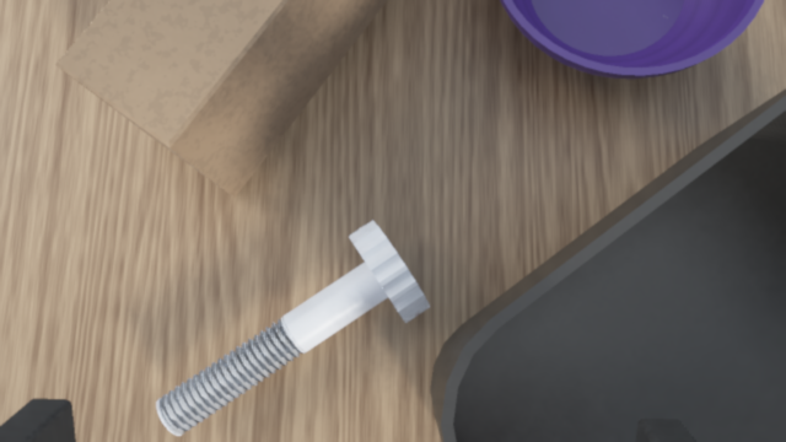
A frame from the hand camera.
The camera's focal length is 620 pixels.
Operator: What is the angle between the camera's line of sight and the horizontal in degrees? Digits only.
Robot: 80
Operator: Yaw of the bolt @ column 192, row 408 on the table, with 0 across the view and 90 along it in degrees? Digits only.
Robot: 34
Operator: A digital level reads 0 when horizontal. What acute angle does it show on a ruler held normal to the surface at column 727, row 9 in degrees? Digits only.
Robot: 31
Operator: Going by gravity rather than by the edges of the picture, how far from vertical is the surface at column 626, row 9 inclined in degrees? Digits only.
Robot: 90
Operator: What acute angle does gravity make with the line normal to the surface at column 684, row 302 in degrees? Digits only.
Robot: 0
